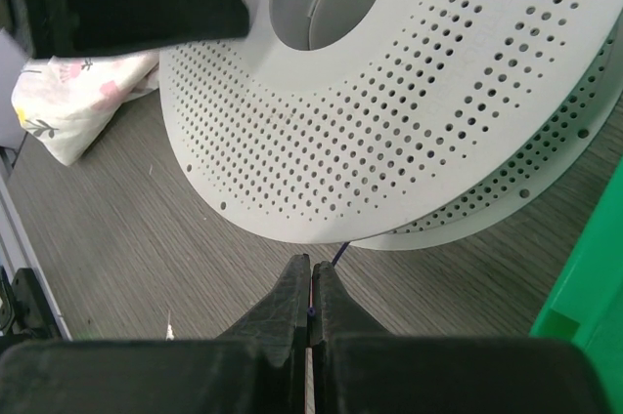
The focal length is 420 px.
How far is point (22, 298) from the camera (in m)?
0.399
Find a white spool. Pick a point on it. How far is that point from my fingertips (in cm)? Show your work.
Where the fingertips would meet: pixel (311, 270), depth ≈ 14.9 cm
White spool: pixel (321, 150), depth ≈ 14.5 cm
Ahead = object depth - fingertip depth = 14.5 - 14.9 = -0.4 cm
Right of the fingertips ≈ 0.3 cm
Down from the fingertips ≈ -4.1 cm
Straight-line distance = sqrt(ahead^2 + right^2 + down^2) = sqrt((-0.4)^2 + 0.3^2 + (-4.1)^2) = 4.1 cm
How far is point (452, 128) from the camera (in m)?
0.120
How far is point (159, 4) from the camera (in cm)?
14.2
